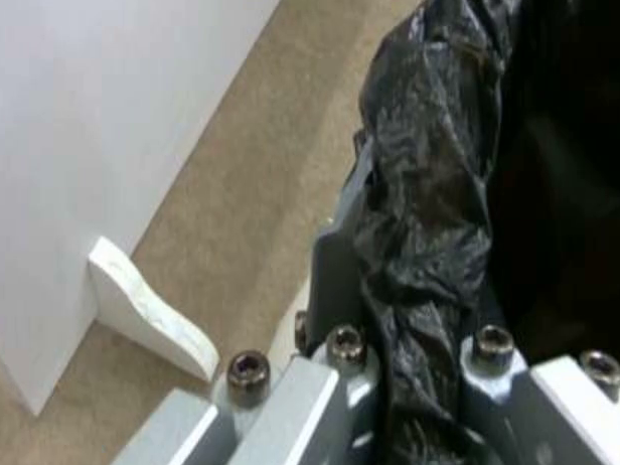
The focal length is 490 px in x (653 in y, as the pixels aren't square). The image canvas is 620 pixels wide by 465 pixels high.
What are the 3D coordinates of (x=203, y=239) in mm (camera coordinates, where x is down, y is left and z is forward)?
(6, 135, 643)

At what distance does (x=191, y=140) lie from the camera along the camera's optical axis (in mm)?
677

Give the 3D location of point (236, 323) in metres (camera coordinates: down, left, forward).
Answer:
(0.083, 0.088, 0.604)

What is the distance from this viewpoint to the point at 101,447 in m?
0.521

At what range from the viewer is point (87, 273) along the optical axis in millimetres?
507

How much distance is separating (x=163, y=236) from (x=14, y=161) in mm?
287

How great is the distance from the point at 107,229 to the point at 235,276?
0.541 ft

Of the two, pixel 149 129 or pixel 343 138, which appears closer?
pixel 149 129

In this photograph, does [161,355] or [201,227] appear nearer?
[161,355]

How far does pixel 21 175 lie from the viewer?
0.361m

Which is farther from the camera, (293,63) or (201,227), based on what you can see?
(293,63)

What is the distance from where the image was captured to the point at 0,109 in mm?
319

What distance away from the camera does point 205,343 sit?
21.69 inches

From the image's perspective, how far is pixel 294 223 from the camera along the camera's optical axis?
680mm

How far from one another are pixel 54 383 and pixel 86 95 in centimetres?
24.6

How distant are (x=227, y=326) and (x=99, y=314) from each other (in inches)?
5.60

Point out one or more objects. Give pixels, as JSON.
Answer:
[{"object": "pinched liner", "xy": [423, 288]}]

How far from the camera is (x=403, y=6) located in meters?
0.934
